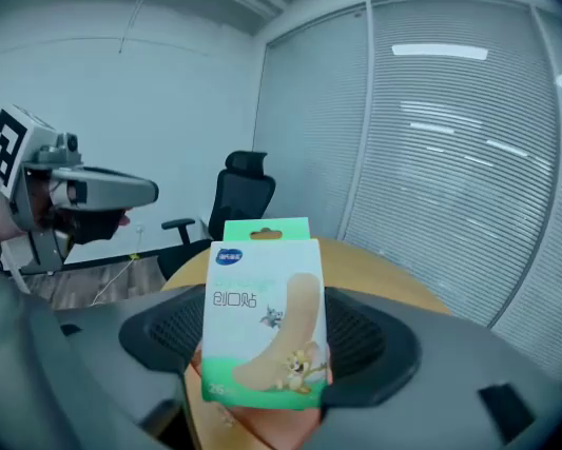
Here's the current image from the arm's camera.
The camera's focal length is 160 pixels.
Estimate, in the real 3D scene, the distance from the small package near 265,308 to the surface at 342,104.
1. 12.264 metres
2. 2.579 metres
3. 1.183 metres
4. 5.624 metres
3
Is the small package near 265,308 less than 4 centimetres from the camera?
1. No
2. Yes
1
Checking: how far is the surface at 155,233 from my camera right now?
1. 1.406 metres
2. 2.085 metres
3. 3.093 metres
1
